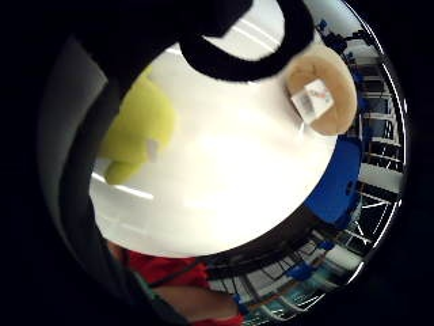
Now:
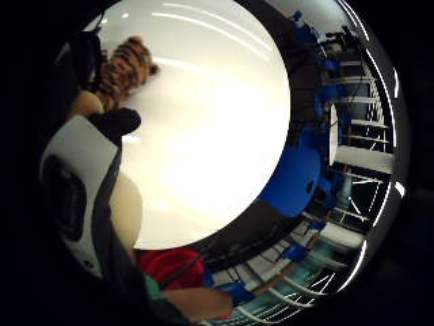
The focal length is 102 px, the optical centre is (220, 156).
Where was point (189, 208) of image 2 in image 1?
[255, 146]
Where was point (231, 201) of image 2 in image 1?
[305, 167]
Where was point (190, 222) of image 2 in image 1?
[244, 191]
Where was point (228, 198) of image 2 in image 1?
[305, 159]
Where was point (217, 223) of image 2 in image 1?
[280, 208]
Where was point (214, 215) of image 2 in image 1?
[284, 187]
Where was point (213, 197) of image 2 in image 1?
[293, 142]
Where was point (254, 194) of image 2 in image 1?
[320, 170]
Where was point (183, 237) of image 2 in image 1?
[213, 232]
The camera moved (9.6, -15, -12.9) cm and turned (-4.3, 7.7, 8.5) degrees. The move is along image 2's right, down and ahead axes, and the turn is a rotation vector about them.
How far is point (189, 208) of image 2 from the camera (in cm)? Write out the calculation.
In image 1: (255, 146)
Lens distortion: too large to triangulate
Depth ~ 23.1 cm
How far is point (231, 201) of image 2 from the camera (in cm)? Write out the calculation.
In image 1: (305, 167)
Lens distortion: too large to triangulate
Depth ~ 29.3 cm
